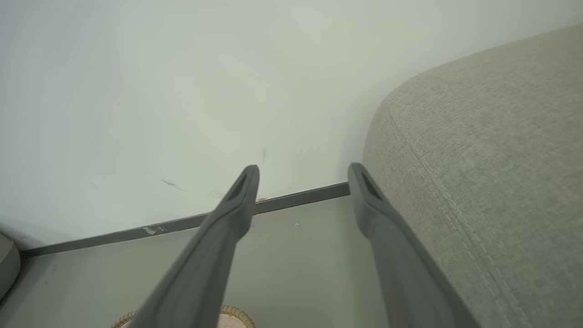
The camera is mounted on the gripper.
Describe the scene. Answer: Two grey gripper fingers point toward a plain, pale wall with a dark skirting strip along its base. A large grey fabric-covered piece of furniture fills the right side, and a smaller rounded grey shape is cut off at the left edge. Part of a round, pinkish item with a braided-looking tan rim shows at the bottom, between the fingers.
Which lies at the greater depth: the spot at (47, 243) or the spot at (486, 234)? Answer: The spot at (47, 243)
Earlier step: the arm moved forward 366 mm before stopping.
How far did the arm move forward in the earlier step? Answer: The arm moved forward 366 mm.
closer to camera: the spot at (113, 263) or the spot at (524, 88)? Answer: The spot at (524, 88)
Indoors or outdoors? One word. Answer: Indoors
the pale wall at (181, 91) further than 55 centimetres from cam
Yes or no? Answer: No
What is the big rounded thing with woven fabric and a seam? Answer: It looks like part of an upholstered piece of furniture, such as a sofa or padded seat.
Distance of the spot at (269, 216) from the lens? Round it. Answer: 63 centimetres
